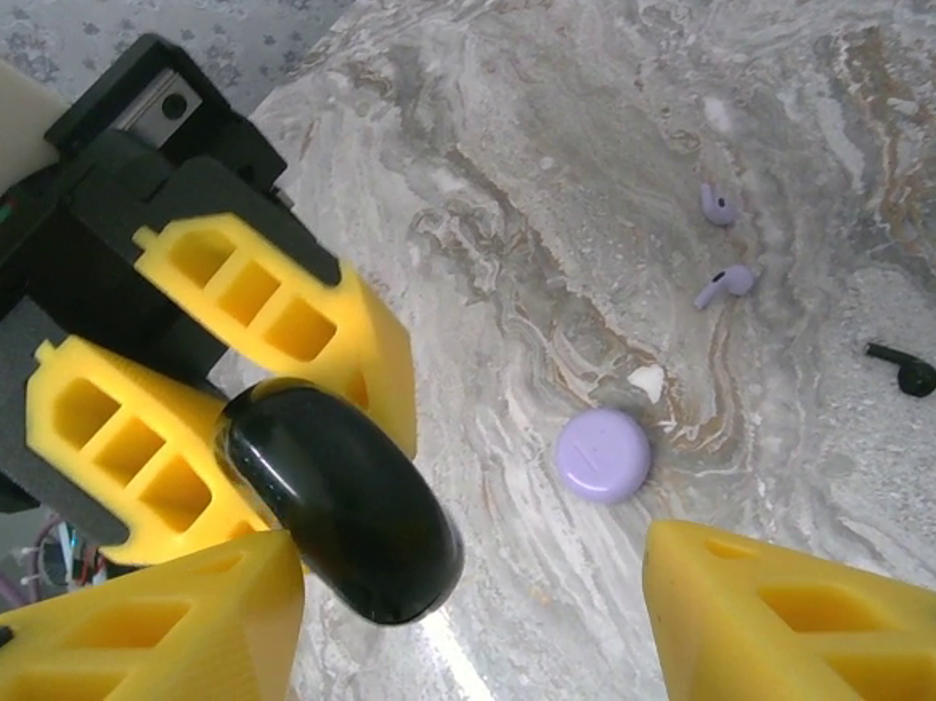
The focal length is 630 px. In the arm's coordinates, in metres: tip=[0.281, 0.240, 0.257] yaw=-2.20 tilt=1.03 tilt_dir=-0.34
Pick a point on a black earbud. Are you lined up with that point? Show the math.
Black earbud: at (904, 366)
Where the gripper would land if it went straight down: (707, 632)
Gap right in the image ≈ 0.109 m
Gap up in the image ≈ 0.102 m
Image right, in the arm's axes = (cos(yaw), sin(yaw)) = (cos(-2.20), sin(-2.20)) = (-0.589, -0.808)
Image up, in the arm's axes = (-sin(yaw), cos(yaw)) = (0.808, -0.589)
Move = gap right × image right + gap up × image up = 0.109 × (-0.589, -0.808) + 0.102 × (0.808, -0.589) = (0.018, -0.148) m
New position = tip + move = (0.281, 0.240) + (0.018, -0.148) = (0.299, 0.092) m
Distance to move = √(0.018² + (-0.148)²) = 0.149 m
Lined up (within 0.02 m)? 0.149 ≥ 0.02, so no
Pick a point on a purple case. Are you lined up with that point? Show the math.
Purple case: at (602, 454)
Where the gripper would land if it went straight down: (707, 632)
Gap right in the image ≈ -0.032 m
Gap up in the image ≈ 0.082 m
Image right, in the arm's axes = (cos(yaw), sin(yaw)) = (cos(-2.20), sin(-2.20)) = (-0.589, -0.808)
Image up, in the arm's axes = (-sin(yaw), cos(yaw)) = (0.808, -0.589)
Move = gap right × image right + gap up × image up = -0.032 × (-0.589, -0.808) + 0.082 × (0.808, -0.589) = (0.085, -0.022) m
New position = tip + move = (0.281, 0.240) + (0.085, -0.022) = (0.366, 0.218) m
Distance to move = √(0.085² + (-0.022)²) = 0.088 m
Lined up (within 0.02 m)? 0.088 ≥ 0.02, so no
